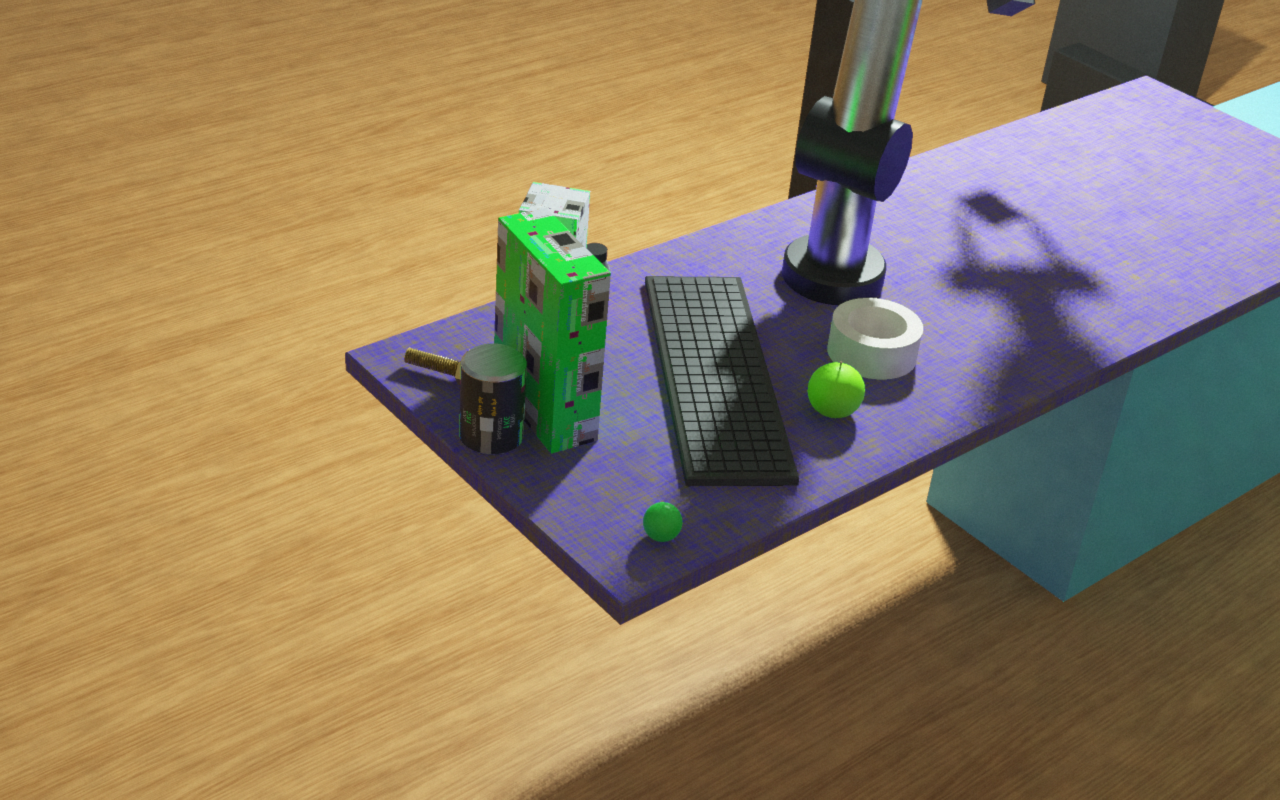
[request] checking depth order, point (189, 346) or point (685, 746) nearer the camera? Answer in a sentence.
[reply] Point (685, 746) is closer.
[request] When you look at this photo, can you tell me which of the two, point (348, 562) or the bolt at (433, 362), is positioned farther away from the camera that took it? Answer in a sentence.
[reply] I think point (348, 562).
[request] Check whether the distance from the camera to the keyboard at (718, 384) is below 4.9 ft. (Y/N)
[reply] N
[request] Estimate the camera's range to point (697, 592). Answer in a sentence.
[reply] Its depth is about 9.3 ft.
